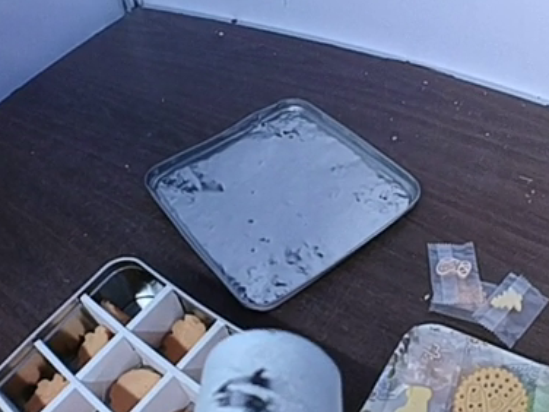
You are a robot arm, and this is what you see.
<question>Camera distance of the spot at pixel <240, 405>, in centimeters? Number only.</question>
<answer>7.7</answer>
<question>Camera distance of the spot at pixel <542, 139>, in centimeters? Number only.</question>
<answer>45.0</answer>
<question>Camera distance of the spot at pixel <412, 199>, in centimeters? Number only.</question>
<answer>41.3</answer>
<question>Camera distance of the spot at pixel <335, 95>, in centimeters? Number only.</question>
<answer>52.5</answer>
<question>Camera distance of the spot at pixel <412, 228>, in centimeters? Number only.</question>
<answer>39.5</answer>
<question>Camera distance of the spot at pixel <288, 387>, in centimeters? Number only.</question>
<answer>8.0</answer>
